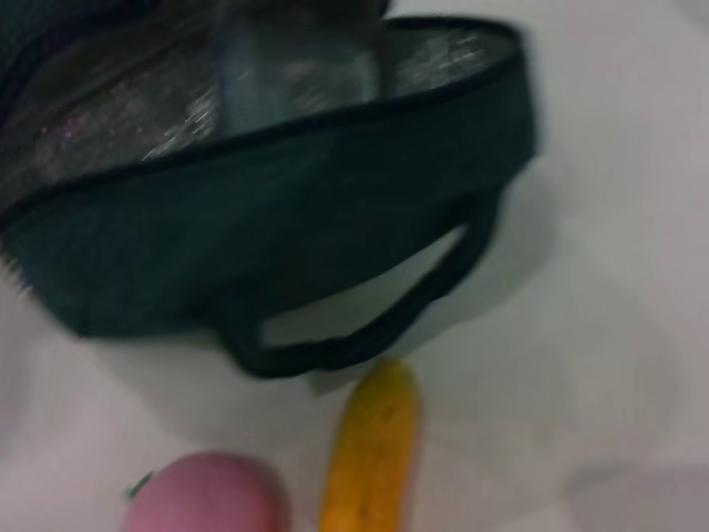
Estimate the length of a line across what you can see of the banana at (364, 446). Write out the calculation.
True span ≈ 3.6 cm
Endpoints: (334, 441), (413, 455)
Apparent span = √((413 − 334)² + (455 − 441)²) = 80 px
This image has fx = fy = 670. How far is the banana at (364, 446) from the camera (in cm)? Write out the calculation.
Depth = focal length × true span / apparent span = 670 × 3.6 / 80 = 30.1 cm
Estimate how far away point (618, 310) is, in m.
0.35
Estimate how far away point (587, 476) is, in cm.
30.7
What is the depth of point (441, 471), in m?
0.31
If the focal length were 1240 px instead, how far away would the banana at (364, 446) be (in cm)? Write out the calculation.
Depth = focal length × true span / apparent span = 1240 × 3.6 / 80 = 55.8 cm
